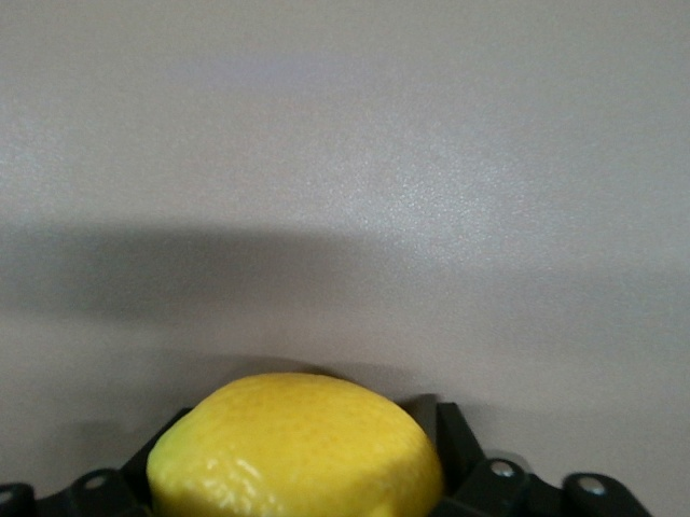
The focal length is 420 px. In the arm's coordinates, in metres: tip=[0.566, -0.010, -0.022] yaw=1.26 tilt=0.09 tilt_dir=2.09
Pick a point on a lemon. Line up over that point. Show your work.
Lemon: at (297, 448)
Where the gripper would land: (320, 411)
Gap right in the picture ≈ -0.006 m
Gap up in the picture ≈ 0.014 m (measured parallel to the ground, though from here the point appears below the landing spot)
Picture right, in the arm's axes = (cos(yaw), sin(yaw)) = (cos(1.26), sin(1.26)) = (0.306, 0.952)
Picture up, in the arm's axes = (-sin(yaw), cos(yaw)) = (-0.952, 0.306)
Move = gap right * picture right + gap up * picture up = -0.006 * (0.306, 0.952) + 0.014 * (-0.952, 0.306) = (-0.015, -0.001) m
Goal = tip + move = (0.566, -0.010) + (-0.015, -0.001) = (0.551, -0.011) m
Length of the move = sqrt((-0.015)^2 + (-0.001)^2) = 0.015 m
Lined up already (within 0.02 m)? 0.015 < 0.02, so yes
